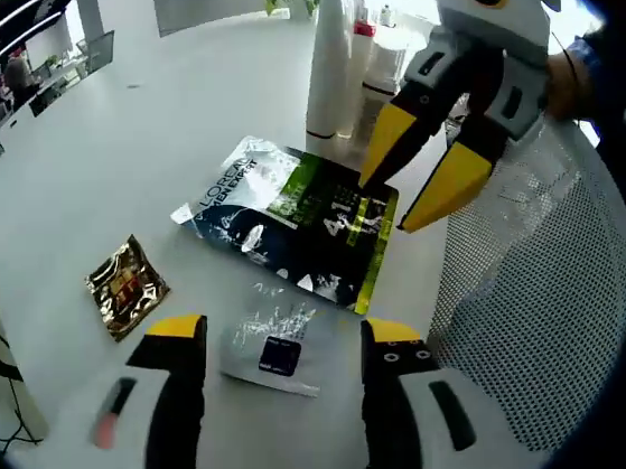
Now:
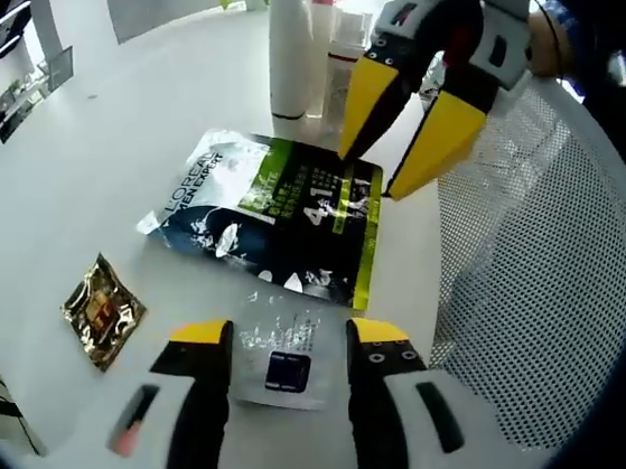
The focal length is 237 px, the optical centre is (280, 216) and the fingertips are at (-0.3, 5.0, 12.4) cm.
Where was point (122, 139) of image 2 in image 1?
[161, 132]
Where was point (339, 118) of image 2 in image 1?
[366, 141]
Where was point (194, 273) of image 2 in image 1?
[219, 263]
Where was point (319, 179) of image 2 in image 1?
[341, 195]
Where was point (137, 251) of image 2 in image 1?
[170, 237]
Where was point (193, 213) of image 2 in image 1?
[224, 210]
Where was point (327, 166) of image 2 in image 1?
[349, 184]
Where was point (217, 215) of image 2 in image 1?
[245, 215]
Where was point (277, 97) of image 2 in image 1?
[312, 117]
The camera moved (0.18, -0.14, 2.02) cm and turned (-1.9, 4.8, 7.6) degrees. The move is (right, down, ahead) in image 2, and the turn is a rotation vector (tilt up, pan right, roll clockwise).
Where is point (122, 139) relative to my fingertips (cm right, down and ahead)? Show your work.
In image 1: (161, 132)
Lens distortion: too large to triangulate
Depth by eye ~ 22.3 cm
Right of the camera ~ -18.6 cm
Down from the camera ~ -9.1 cm
From the fingertips = (right, down, depth) - fingertips = (-18.6, -9.1, 22.3) - (-0.3, 5.0, 12.4) = (-18.3, -14.1, 9.9) cm
Would the fingertips close on that exact spot? no
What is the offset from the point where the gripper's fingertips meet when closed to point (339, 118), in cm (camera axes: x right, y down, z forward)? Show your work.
In image 1: (366, 141)
Lens distortion: small
With the camera's turn undone = (366, 141) rotated by (1.9, -4.8, -7.6) degrees = (334, 125)
Shift in y = 125 - 118 = 7 px, too small to triangulate
Depth by eye ~ 18.4 cm
Right of the camera ~ 5.0 cm
Down from the camera ~ -8.3 cm
From the fingertips = (right, down, depth) - fingertips = (5.0, -8.3, 18.4) - (-0.3, 5.0, 12.4) = (5.3, -13.3, 6.0) cm
Would the fingertips close on that exact spot? no
